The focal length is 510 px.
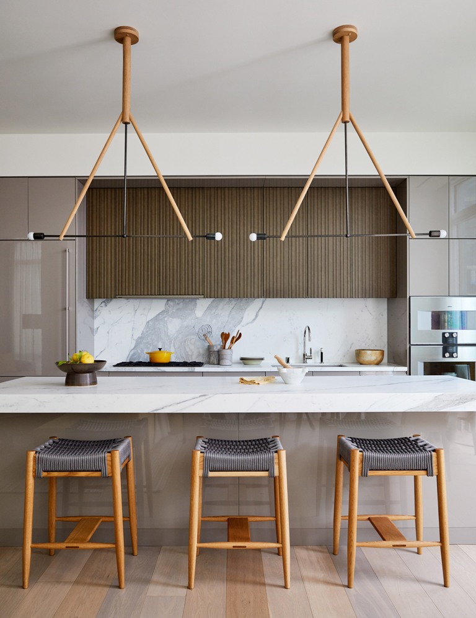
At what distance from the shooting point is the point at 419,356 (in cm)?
428

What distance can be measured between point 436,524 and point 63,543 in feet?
6.24

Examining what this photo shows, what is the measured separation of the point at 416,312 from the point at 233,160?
6.52 ft

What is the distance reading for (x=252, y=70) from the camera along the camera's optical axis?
3242 mm

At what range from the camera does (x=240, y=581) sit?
2402mm

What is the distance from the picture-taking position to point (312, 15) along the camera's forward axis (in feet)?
8.73

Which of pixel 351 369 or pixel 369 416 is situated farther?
pixel 351 369

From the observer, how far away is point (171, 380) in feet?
9.84

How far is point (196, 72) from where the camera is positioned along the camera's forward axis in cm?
326

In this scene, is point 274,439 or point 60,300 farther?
point 60,300

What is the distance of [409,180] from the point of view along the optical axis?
427cm

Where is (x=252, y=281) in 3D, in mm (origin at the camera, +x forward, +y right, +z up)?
(4605, 131, 245)

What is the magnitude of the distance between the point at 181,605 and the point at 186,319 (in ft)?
9.71

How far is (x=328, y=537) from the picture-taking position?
9.04 feet

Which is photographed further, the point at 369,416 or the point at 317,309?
the point at 317,309

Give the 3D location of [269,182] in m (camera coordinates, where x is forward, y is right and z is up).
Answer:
(4.45, 0.28, 1.10)

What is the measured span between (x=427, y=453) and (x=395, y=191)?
2.89m

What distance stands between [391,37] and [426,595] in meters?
2.85

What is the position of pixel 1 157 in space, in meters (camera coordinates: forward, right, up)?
(4.33, -2.00, 1.28)

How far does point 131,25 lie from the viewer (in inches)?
108

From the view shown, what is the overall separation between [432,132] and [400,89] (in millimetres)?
962
